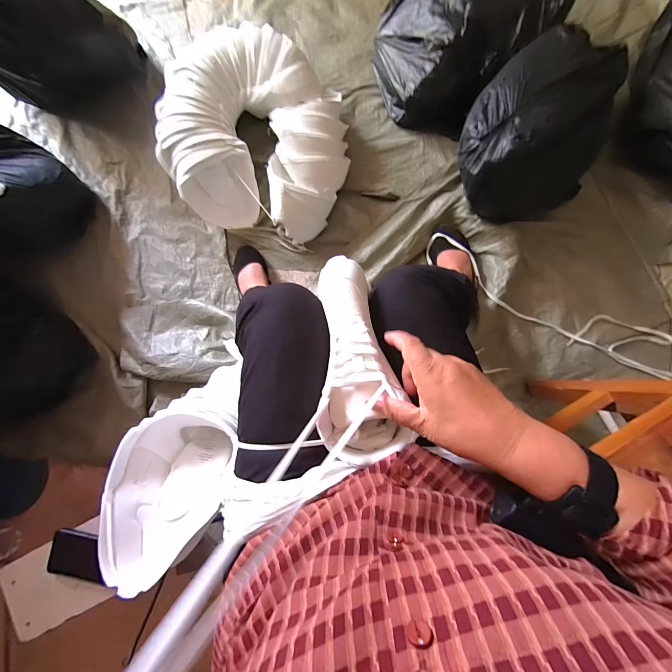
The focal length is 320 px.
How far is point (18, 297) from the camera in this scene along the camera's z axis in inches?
30.07

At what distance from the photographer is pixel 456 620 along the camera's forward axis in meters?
0.169

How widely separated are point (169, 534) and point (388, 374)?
355 mm

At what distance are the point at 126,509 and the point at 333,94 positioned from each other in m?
0.986

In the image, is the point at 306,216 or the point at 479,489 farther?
the point at 306,216

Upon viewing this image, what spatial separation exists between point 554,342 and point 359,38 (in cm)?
104.1

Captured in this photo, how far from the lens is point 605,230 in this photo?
0.840 metres

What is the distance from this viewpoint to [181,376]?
2.620 ft

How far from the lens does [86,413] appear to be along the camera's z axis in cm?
85.6

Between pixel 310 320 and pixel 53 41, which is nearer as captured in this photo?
pixel 310 320

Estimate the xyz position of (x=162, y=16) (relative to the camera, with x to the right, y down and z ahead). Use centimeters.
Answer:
(-54.9, -101.2, 100.4)

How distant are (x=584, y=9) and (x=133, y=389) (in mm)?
1679

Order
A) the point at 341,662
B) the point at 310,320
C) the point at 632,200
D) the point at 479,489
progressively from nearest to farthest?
1. the point at 341,662
2. the point at 479,489
3. the point at 310,320
4. the point at 632,200

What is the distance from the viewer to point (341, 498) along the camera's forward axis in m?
0.308

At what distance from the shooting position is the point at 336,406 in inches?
13.57

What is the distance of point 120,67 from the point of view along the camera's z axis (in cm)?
87.2

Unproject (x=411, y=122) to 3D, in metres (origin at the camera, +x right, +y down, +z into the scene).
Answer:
(0.210, -0.593, 0.883)

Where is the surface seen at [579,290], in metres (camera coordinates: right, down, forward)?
(0.642, -0.119, 0.836)

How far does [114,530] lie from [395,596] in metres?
0.389

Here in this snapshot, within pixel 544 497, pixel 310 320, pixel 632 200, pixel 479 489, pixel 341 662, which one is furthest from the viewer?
pixel 632 200

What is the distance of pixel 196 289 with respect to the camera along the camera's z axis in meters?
0.883

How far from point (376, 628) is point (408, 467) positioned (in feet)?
0.507
